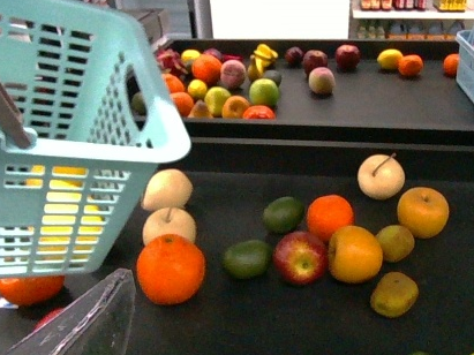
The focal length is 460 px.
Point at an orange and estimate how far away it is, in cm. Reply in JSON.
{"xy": [171, 264], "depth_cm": 61.9}
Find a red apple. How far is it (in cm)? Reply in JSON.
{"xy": [299, 254], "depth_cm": 66.3}
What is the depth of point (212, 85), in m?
1.417
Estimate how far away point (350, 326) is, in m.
0.622
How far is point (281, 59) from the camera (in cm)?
172.1
